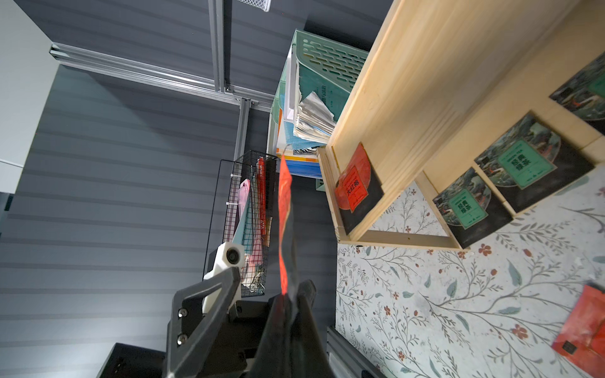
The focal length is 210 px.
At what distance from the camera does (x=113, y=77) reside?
0.683 metres

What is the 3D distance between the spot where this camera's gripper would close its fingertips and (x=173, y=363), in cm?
14.2

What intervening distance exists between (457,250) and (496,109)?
203mm

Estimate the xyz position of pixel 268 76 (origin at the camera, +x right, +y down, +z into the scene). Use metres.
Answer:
(-0.081, -0.331, 0.693)

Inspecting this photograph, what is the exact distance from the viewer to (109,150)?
0.640 m

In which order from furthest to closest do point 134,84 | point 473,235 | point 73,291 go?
point 134,84, point 73,291, point 473,235

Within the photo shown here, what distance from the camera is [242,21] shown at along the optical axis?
0.521 m

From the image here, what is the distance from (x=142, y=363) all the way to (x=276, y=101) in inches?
25.33

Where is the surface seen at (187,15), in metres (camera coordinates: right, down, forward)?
(-0.257, -0.388, 0.518)

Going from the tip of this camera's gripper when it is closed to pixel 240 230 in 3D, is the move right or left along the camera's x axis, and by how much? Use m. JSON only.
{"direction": "left", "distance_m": 0.130}

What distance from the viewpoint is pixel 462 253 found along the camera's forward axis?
1.139 feet

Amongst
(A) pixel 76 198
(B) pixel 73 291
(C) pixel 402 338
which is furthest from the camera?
(A) pixel 76 198

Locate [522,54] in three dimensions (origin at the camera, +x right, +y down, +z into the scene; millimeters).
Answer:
(139, -74, 128)

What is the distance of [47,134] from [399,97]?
0.902m

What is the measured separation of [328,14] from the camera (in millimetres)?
488

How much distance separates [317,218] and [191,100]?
59.0 cm

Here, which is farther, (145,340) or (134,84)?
(134,84)

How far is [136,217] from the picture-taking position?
0.626 meters

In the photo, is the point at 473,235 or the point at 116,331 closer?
the point at 473,235

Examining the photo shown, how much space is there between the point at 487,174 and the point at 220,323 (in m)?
0.382

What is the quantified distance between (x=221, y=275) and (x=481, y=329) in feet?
1.246

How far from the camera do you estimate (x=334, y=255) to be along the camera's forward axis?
0.777 metres

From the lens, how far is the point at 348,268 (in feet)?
2.157

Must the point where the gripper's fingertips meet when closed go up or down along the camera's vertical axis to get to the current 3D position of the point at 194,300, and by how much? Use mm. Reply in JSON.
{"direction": "down", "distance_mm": 52}

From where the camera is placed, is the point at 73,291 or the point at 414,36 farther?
the point at 73,291

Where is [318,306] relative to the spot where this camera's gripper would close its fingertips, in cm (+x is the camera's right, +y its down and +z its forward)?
(8.7, 34.0, 63.3)

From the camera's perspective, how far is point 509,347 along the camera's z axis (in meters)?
0.278
